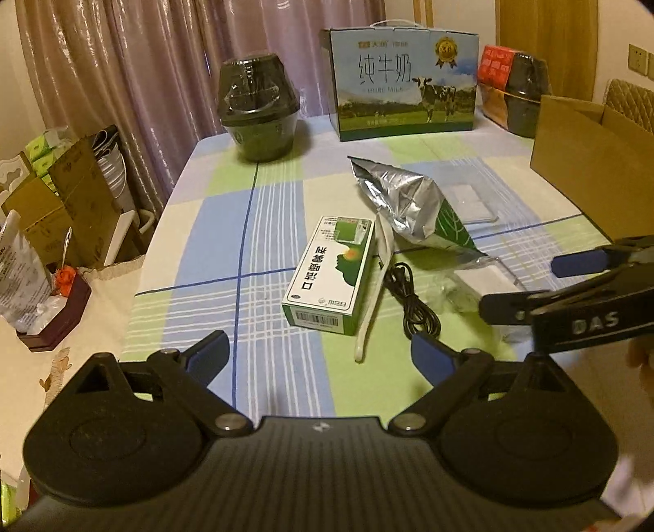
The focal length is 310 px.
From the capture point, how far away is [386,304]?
0.256 m

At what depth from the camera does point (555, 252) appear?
0.885ft

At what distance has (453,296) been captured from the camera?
24.0cm

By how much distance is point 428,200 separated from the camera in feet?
0.922

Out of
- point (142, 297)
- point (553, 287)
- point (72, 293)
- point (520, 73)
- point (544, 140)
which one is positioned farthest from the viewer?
point (72, 293)

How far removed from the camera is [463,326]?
0.745ft

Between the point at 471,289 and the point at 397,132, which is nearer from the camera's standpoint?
the point at 471,289

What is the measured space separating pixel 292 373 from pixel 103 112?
161.3cm

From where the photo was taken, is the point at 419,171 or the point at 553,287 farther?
the point at 419,171

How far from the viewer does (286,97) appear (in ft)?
1.352

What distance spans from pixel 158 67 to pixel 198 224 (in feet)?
4.025

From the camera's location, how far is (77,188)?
0.775 metres

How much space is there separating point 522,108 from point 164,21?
54.72 inches

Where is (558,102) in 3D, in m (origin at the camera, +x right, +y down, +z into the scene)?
(0.333, -0.222, 0.288)

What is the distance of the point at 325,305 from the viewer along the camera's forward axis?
225 mm

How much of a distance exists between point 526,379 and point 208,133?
5.021 feet

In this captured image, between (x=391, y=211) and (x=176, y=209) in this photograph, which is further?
(x=176, y=209)

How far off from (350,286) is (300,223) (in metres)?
0.138

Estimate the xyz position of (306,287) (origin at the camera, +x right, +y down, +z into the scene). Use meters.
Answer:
(-0.012, 0.021, 0.240)

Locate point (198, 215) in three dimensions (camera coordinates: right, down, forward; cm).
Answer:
(-16.7, -6.2, 38.9)

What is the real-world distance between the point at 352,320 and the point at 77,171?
1.101 metres

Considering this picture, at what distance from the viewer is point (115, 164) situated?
1.089 metres

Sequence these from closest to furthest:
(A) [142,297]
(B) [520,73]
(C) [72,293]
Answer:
(A) [142,297] → (B) [520,73] → (C) [72,293]
